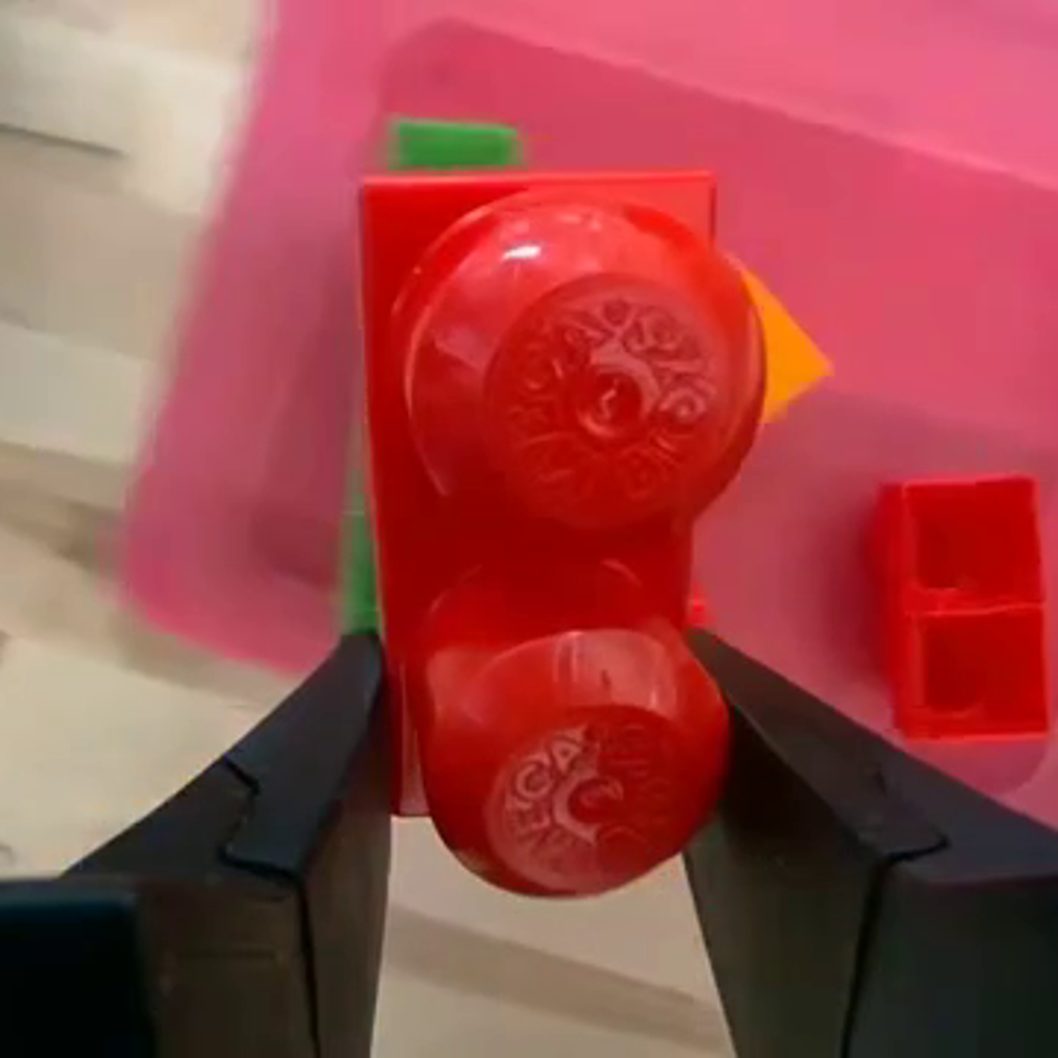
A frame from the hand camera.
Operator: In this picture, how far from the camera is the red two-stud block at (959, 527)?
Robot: Around 23.1 centimetres.
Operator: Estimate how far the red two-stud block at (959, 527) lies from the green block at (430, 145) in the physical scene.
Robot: Around 15.8 centimetres.
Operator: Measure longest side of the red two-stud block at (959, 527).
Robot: Around 6.1 centimetres.
